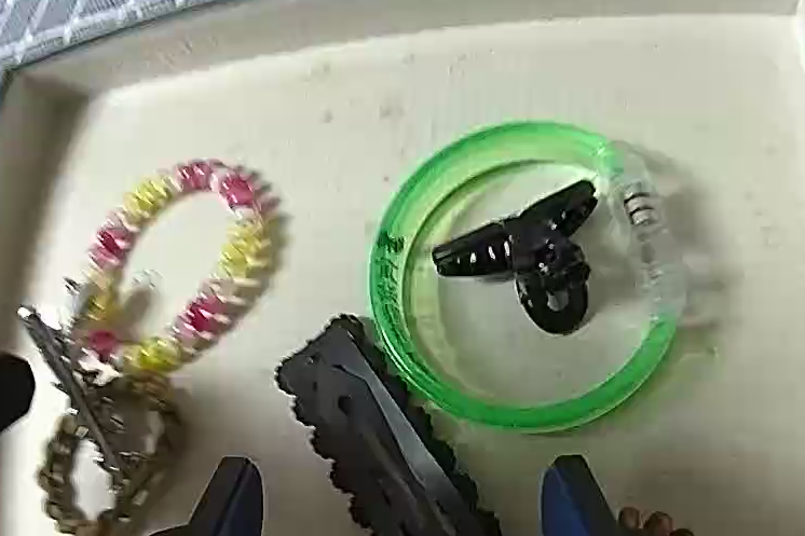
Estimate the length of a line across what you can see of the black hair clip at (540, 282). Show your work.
Physical size ≈ 3.0 cm
Edges: (510, 218), (564, 333)
Size in the image = √((564 − 510)² + (333 − 218)²) = 127 px
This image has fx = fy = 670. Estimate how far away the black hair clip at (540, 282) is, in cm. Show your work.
Distance = focal length × physical size ÷ size in the image = 670 × 3.0 ÷ 127 = 15.8 cm
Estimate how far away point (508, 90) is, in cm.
18.2
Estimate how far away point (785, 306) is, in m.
0.142
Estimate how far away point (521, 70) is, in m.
0.182
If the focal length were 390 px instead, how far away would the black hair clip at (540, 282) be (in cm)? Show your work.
Distance = focal length × physical size ÷ size in the image = 390 × 3.0 ÷ 127 = 9.2 cm
